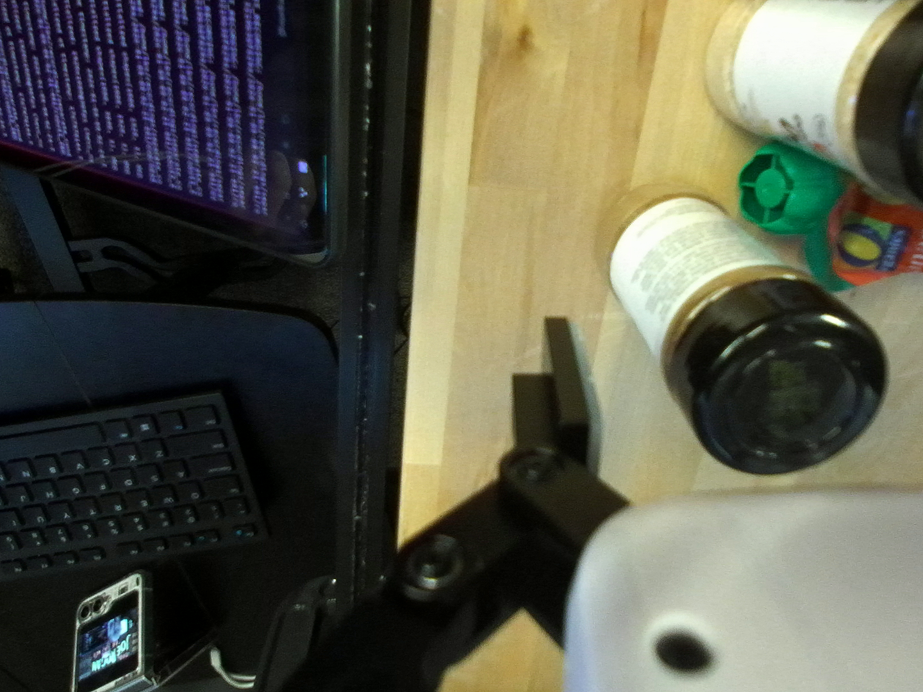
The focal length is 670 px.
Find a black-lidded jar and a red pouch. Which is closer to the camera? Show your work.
Black-lidded jar: at (771, 356), depth ≈ 14.4 cm
Red pouch: at (890, 239), depth ≈ 22.8 cm
Compare the depths: 14.4 < 22.8
Answer: black-lidded jar
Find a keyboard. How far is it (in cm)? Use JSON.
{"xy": [104, 486], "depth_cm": 48.5}
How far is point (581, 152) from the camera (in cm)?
22.8
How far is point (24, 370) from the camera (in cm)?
46.3
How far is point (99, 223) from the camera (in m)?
1.073
